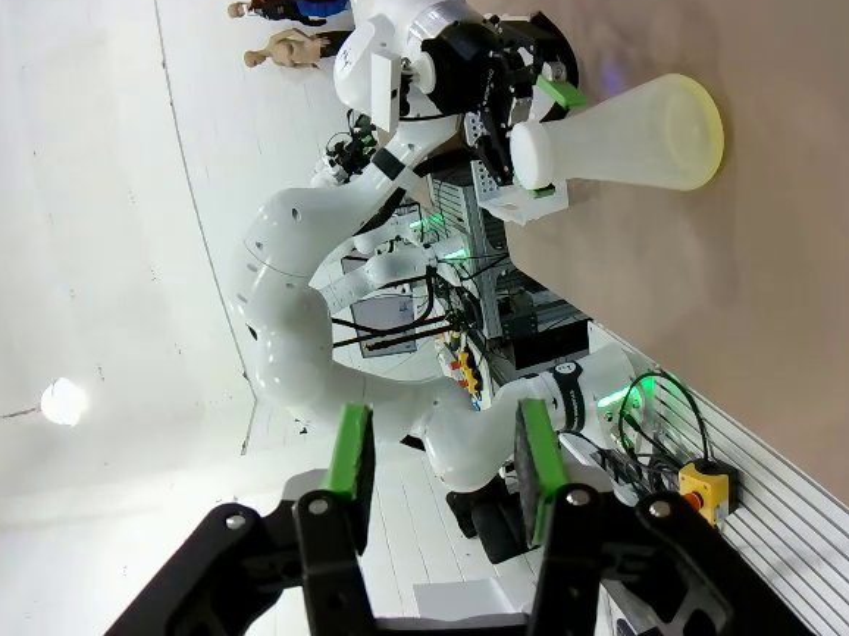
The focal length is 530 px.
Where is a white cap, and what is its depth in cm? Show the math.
Pixel: (530, 150)
Opposite edges: (527, 122), (536, 188)
Apparent size = sqrt((536 - 527)^2 + (188 - 122)^2) = 67 px
Physical size ≈ 5.1 cm
Distance from the camera = focal length * physical size / apparent size = 530 * 5.1 / 67 = 40.3 cm
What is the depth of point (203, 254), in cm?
400.3
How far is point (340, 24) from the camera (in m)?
3.698
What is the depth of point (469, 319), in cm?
215.0
